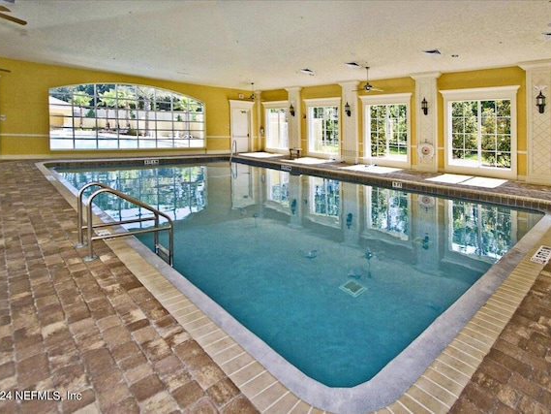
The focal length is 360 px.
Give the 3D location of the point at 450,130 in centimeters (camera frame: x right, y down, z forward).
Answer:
(515, -225, 1051)

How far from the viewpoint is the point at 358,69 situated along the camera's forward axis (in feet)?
34.0

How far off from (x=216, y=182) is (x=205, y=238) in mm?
5005

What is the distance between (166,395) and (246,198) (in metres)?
6.72

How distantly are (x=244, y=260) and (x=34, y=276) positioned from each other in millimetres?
2240

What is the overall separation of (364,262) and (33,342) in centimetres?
349

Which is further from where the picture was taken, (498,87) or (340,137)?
(340,137)

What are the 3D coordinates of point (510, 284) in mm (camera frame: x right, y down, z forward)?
(1996, 657, 3018)

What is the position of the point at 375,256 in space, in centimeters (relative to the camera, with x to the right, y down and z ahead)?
(132, 65, 476)

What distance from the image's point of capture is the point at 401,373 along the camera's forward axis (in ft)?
6.68

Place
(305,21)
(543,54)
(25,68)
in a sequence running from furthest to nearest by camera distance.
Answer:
1. (25,68)
2. (543,54)
3. (305,21)

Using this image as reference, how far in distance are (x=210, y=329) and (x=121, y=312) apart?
661mm

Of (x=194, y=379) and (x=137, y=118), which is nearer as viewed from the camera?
(x=194, y=379)

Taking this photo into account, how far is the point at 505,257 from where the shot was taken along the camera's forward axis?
3.95 meters

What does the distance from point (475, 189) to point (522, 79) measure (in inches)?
138

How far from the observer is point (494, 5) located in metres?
5.22

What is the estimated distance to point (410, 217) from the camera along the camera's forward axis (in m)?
6.57

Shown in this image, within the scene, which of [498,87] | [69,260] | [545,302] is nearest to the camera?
[545,302]

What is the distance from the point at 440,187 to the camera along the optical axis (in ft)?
27.1

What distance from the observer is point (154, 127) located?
15.0 m

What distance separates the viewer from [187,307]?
103 inches

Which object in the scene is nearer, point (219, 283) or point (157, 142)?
point (219, 283)

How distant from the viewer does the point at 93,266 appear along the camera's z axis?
336 centimetres
